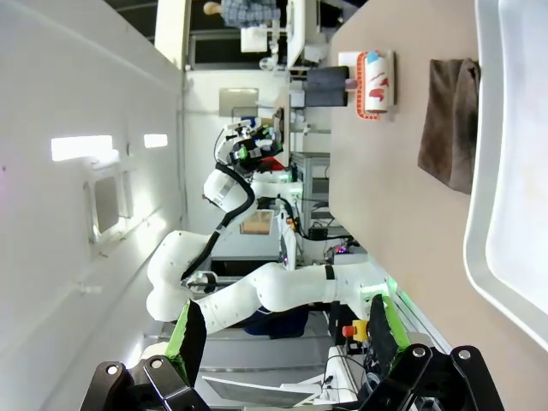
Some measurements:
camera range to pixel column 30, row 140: 63.8 in.
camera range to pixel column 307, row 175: 89.1 in.
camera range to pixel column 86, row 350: 84.8 in.
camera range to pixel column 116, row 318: 110.2 in.
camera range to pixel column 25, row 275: 61.0 in.
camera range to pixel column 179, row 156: 212.7 in.
